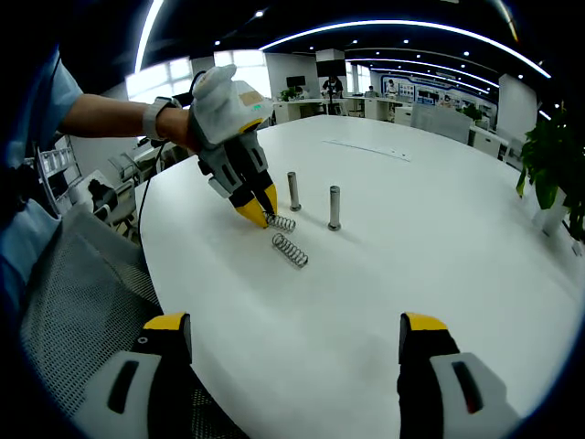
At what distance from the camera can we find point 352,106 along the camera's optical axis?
4419 mm

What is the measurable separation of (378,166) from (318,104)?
14.501ft

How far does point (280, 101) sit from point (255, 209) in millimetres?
4740

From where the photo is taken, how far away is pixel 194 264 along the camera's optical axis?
22.3 cm

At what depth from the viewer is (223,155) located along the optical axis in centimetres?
20.4

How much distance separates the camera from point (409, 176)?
35.1 cm

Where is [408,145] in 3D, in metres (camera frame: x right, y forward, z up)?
(0.377, 0.528, 0.267)

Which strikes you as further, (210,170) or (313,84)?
(313,84)

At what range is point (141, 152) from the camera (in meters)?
1.79

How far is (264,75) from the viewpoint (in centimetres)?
414.9

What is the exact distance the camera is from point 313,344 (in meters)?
0.14

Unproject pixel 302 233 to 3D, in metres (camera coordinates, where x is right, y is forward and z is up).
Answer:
(0.008, 0.251, -0.011)

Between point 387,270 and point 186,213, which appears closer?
point 387,270

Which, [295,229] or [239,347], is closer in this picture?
[239,347]

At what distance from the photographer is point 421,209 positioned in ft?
0.86

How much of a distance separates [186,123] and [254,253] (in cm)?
17.8

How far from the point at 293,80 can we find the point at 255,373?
600.8 centimetres

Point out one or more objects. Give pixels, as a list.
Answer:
- mesh chair (83, 302)
